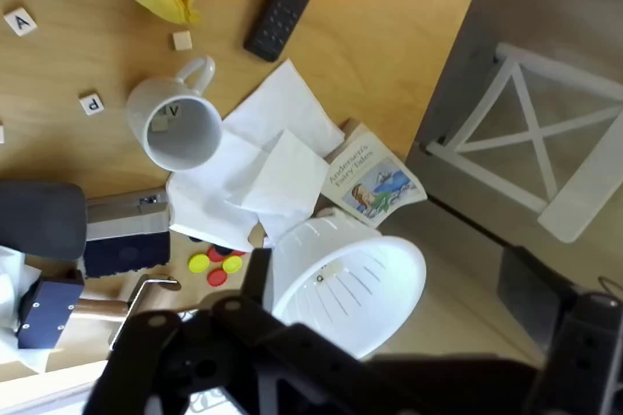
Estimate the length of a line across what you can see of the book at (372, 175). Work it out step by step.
Physical size ≈ 12.4 cm
Edge pixels: (341, 207), (394, 154)
Apparent size = √((394 − 341)² + (207 − 154)²) = 75 px
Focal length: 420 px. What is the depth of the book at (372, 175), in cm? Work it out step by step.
Depth = focal length × physical size ÷ apparent size = 420 × 12.4 ÷ 75 = 69.4 cm
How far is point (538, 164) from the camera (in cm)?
115.5
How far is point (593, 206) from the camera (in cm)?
105.9
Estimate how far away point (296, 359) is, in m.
0.09
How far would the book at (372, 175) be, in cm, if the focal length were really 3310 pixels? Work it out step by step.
Depth = focal length × physical size ÷ apparent size = 3310 × 12.4 ÷ 75 = 547.3 cm
